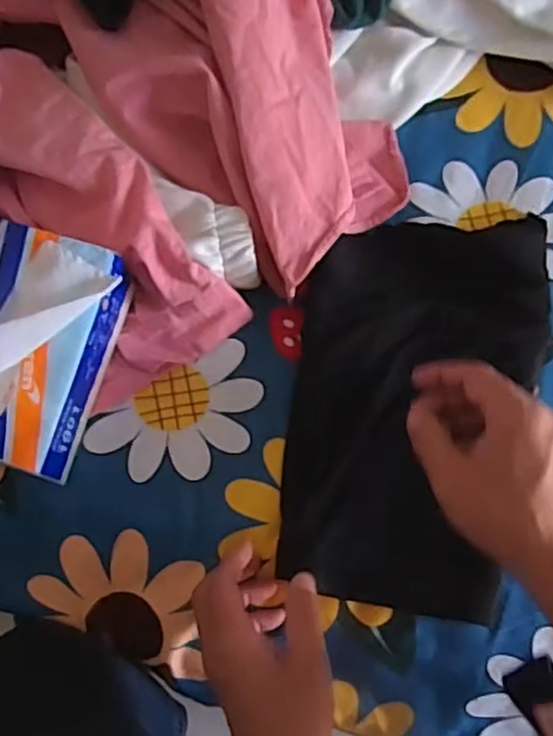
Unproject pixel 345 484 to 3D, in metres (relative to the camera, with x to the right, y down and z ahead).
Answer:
(0.048, 0.085, 0.482)

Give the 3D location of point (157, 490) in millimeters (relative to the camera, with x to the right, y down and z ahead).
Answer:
(-87, 90, 478)

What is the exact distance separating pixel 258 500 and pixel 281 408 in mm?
72

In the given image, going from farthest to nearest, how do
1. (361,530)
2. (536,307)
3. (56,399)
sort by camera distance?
(536,307) > (361,530) > (56,399)

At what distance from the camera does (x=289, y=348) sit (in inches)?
20.50

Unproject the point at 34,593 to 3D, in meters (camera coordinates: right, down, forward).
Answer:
(-0.187, 0.174, 0.487)

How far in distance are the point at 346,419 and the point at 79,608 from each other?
0.247 m

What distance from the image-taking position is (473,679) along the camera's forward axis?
46.6 cm

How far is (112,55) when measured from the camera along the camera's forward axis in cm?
50.8

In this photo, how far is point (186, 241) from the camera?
0.496m

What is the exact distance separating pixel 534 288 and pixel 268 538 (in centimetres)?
27.0

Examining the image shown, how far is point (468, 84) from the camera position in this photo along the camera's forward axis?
622mm

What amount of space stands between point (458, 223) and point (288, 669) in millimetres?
371

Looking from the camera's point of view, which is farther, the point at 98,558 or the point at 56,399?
the point at 98,558

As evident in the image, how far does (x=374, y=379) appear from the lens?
501 mm

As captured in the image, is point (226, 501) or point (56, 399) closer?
point (56, 399)

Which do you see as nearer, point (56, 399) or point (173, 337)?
point (56, 399)

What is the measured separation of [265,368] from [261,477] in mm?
83

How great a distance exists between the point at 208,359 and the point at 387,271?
0.475 feet

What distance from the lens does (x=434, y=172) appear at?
0.586m

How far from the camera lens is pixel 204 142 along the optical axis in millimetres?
515

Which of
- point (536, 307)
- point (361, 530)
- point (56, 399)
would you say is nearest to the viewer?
point (56, 399)

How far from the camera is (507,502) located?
1.257ft
